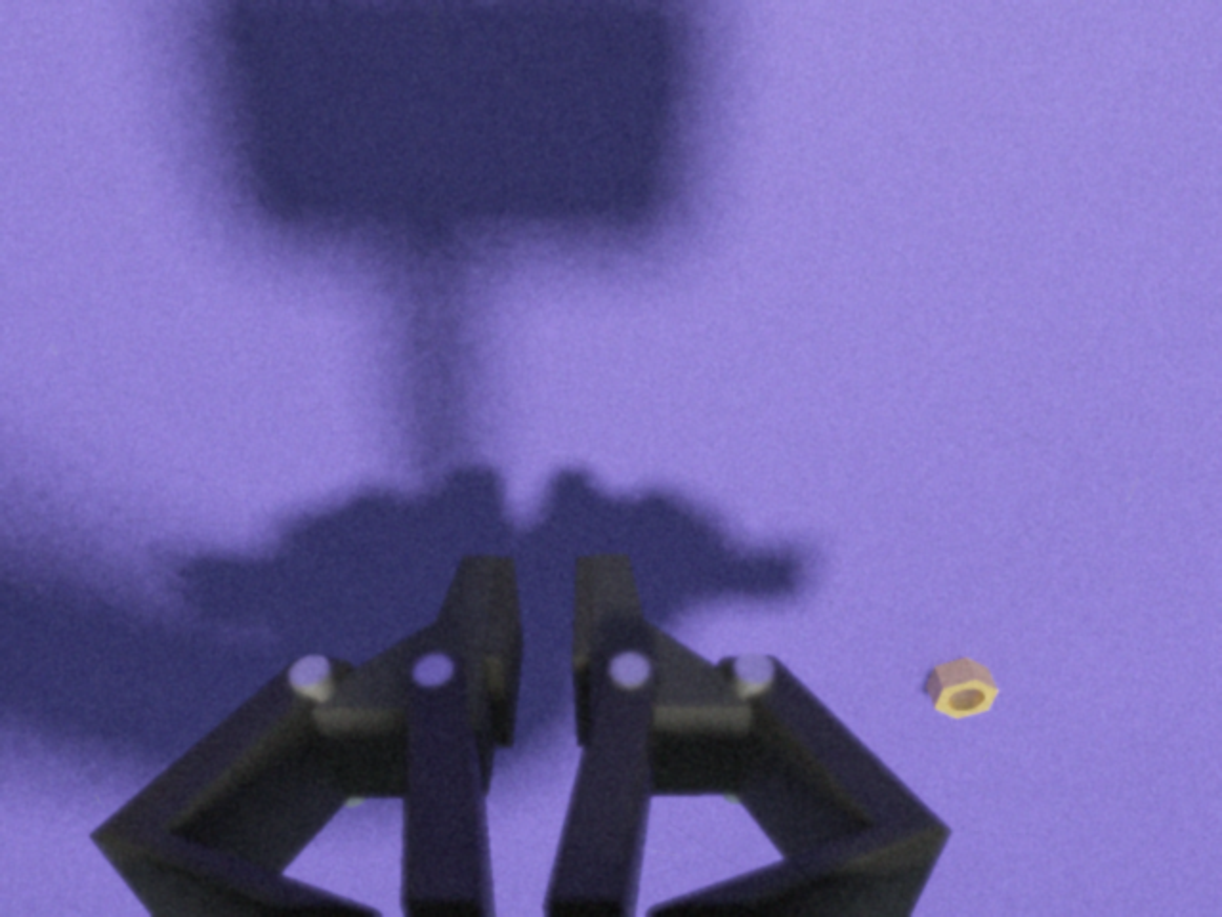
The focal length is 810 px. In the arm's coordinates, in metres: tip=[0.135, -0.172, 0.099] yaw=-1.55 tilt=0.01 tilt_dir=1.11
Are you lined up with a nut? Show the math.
Nut: at (961, 679)
Spot straight below the gripper: (561, 454)
Gap right in the picture ≈ 0.090 m
Gap up in the picture ≈ -0.061 m
Picture right, in the arm's axes = (cos(yaw), sin(yaw)) = (cos(-1.55), sin(-1.55)) = (0.021, -1.000)
Picture up, in the arm's axes = (-sin(yaw), cos(yaw)) = (1.000, 0.021)
Move = gap right × picture right + gap up × picture up = 0.090 × (0.021, -1.000) + (-0.061) × (1.000, 0.021) = (-0.059, -0.091) m
Goal = tip + move = (0.135, -0.172) + (-0.059, -0.091) = (0.076, -0.263) m
Distance to move = √((-0.059)² + (-0.091)²) = 0.108 m
Lined up (within 0.02 m)? 0.108 ≥ 0.02, so no
